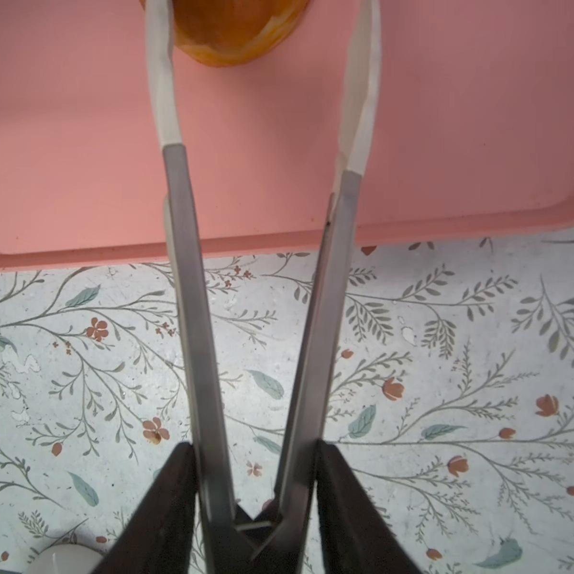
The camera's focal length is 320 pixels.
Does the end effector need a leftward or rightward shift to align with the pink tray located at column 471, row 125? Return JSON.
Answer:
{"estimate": "right"}
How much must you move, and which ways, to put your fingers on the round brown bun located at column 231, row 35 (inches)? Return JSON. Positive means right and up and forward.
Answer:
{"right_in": -0.4, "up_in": 4.6, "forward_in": 4.7}
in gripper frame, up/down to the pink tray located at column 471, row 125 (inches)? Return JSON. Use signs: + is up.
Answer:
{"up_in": 3.1}
